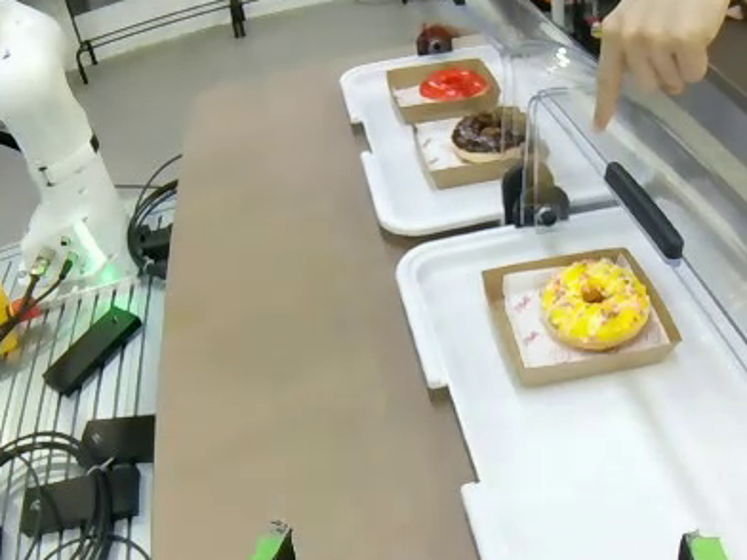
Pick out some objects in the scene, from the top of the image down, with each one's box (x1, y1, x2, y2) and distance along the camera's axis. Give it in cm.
white plastic tray: [339, 46, 610, 236]; 75.1 cm
brown cardboard box: [385, 59, 499, 124]; 96.2 cm
red frosted donut: [419, 67, 488, 101]; 89.6 cm
chocolate frosted donut: [452, 107, 526, 162]; 80.3 cm
brown cardboard box: [414, 107, 528, 189]; 75.6 cm
brown cardboard box: [482, 248, 682, 387]; 55.8 cm
yellow frosted donut: [541, 259, 650, 350]; 57.7 cm

